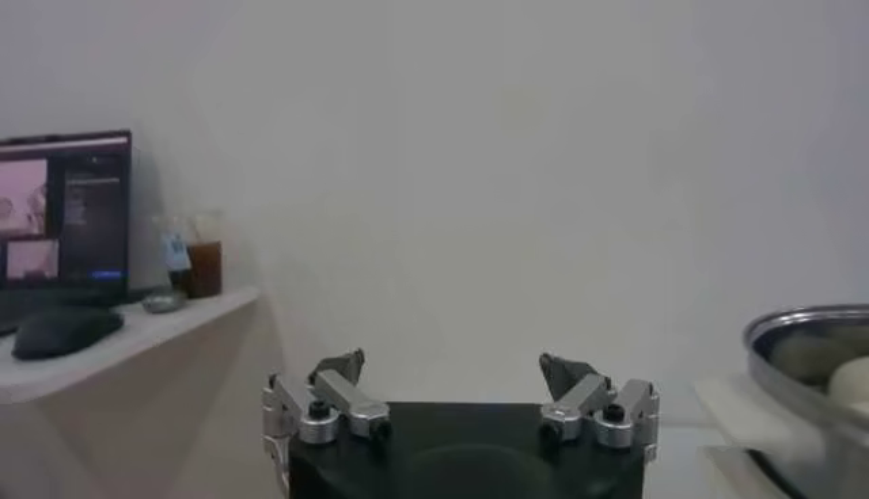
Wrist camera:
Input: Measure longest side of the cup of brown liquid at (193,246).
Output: Approximately 12.2 cm.
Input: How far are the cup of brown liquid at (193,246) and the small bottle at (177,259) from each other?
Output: roughly 2.8 cm
